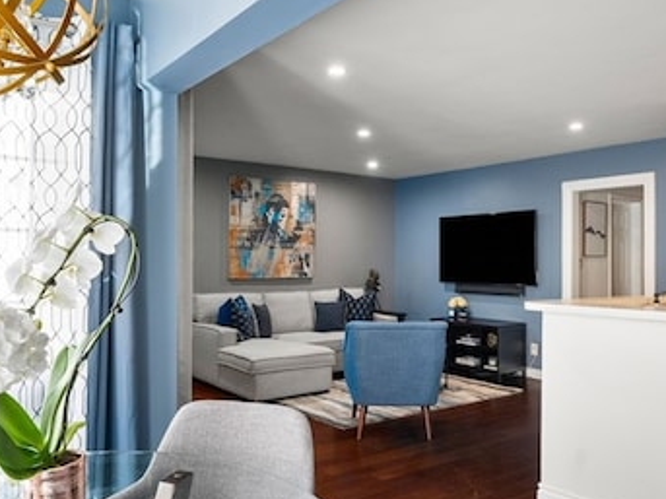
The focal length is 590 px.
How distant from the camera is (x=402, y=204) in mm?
8440

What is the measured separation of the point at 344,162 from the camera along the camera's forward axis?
23.5 feet

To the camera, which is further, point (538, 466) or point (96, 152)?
point (538, 466)

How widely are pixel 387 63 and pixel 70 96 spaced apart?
71.7 inches

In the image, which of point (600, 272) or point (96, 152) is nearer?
point (96, 152)

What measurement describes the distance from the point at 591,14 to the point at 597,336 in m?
1.58

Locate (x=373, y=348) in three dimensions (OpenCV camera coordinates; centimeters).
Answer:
(31, 75, 441)

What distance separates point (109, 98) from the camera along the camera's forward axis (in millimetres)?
2876

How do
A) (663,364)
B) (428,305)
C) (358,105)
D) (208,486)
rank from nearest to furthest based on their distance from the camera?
1. (208,486)
2. (663,364)
3. (358,105)
4. (428,305)

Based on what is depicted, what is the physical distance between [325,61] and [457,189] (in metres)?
4.29

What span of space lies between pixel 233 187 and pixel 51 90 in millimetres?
4257

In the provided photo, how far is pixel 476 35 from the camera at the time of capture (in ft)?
10.4

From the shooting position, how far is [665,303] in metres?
3.50

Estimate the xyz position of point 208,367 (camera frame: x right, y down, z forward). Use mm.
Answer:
(-1271, 1223, 6089)

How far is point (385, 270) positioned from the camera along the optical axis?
8.42 m

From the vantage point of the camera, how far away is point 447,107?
4680mm

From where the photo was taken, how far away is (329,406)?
5241mm

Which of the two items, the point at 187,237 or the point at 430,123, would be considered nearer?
the point at 187,237

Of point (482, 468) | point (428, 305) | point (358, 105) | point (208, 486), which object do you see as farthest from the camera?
point (428, 305)

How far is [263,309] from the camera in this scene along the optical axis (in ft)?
21.5

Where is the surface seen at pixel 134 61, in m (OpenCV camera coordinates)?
(-0.96, -0.91, 2.94)

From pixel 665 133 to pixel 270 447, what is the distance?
508cm

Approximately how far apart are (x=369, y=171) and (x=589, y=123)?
10.9 ft
